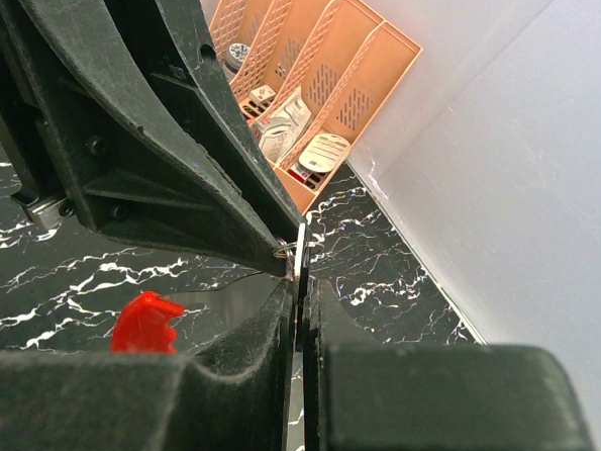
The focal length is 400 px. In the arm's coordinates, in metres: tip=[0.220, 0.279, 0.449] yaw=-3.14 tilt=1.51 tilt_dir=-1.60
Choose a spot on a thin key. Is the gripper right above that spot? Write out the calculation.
Thin key: pixel (301, 257)
Where the gripper would land: (171, 448)
Gap right in the image ≈ -0.007 m, ignoring height (the point only appears right of the landing spot because of the viewpoint)
Gap up in the image ≈ 0.001 m
Image right, in the arm's axes = (cos(yaw), sin(yaw)) = (cos(-3.14), sin(-3.14)) = (-1.000, -0.002)
Image up, in the arm's axes = (-sin(yaw), cos(yaw)) = (0.002, -1.000)
Move = gap right × image right + gap up × image up = -0.007 × (-1.000, -0.002) + 0.001 × (0.002, -1.000) = (0.007, -0.001) m
Goal = tip + move = (0.220, 0.279) + (0.007, -0.001) = (0.227, 0.278) m
Length of the move = √(0.007² + (-0.001)²) = 0.007 m
Lined up (within 0.02 m)? 0.007 < 0.02, so yes
